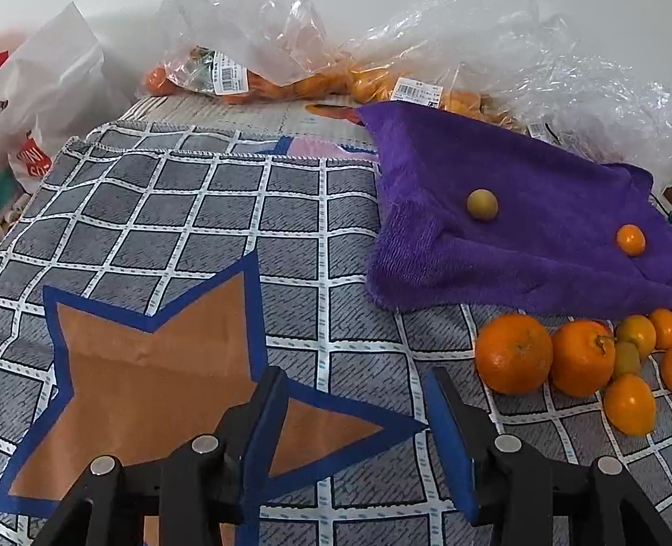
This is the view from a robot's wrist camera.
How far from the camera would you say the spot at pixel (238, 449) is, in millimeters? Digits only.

73

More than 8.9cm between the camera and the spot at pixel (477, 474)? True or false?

false

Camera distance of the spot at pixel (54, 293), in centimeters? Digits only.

15.2

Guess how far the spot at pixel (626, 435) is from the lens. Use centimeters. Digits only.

14.4

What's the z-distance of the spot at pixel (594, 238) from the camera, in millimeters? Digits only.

269

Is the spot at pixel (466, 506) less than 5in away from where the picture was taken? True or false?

true

